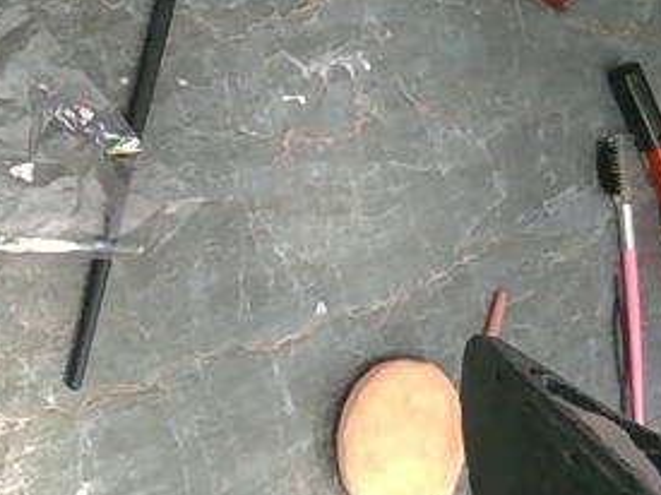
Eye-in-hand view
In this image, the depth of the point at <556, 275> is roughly 44.6 centimeters.
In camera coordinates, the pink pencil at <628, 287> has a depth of 46.7 centimeters.
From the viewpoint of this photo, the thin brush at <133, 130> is 32.4 centimeters away.
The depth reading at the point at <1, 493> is 30.9 centimeters.
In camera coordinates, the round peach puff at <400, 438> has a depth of 38.7 centimeters.
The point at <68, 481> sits 32.2 centimeters from the camera.
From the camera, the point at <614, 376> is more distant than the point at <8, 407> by 16.3 centimeters.
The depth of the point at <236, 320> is 35.5 centimeters.
